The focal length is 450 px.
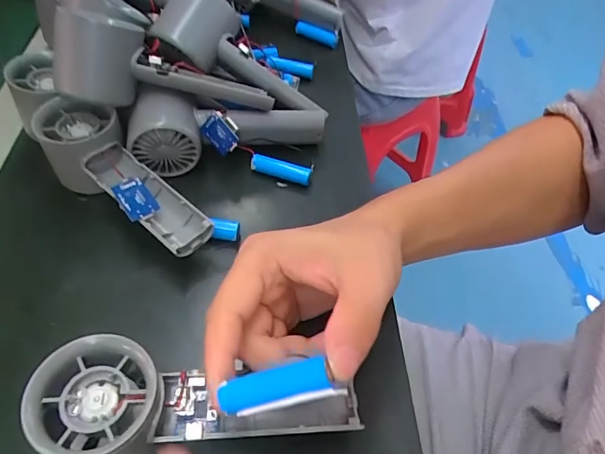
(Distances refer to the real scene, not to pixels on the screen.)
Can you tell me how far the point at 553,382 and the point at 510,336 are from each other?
0.862 metres

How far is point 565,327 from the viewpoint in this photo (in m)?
1.131

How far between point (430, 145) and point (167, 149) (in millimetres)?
880

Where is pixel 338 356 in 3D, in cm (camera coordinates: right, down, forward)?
(1.5, 5.6, 19.5)

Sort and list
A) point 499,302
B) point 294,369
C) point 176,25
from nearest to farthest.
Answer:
point 294,369 < point 176,25 < point 499,302

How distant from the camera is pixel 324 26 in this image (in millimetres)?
514

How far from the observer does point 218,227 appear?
33.1 cm

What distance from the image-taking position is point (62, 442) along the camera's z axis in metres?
0.202

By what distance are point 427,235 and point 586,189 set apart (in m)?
0.143

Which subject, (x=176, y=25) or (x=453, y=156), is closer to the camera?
(x=176, y=25)

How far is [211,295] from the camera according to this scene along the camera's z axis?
31.1 cm

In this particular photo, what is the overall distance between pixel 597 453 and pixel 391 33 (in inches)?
24.71

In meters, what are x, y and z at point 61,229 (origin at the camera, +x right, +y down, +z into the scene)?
(-0.171, 0.001, 0.321)

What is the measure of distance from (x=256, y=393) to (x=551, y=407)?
0.263 metres

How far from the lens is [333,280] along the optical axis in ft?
0.755

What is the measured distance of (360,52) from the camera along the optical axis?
2.224 ft

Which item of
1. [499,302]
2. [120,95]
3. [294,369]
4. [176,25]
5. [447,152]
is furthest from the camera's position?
[447,152]

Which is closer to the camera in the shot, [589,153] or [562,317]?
[589,153]

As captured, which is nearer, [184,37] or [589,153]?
[589,153]

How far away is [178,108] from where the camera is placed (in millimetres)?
344

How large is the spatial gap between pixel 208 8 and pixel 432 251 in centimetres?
25.9

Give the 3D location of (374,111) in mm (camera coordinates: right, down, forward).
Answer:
(126, -202, 794)

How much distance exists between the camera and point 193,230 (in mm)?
309
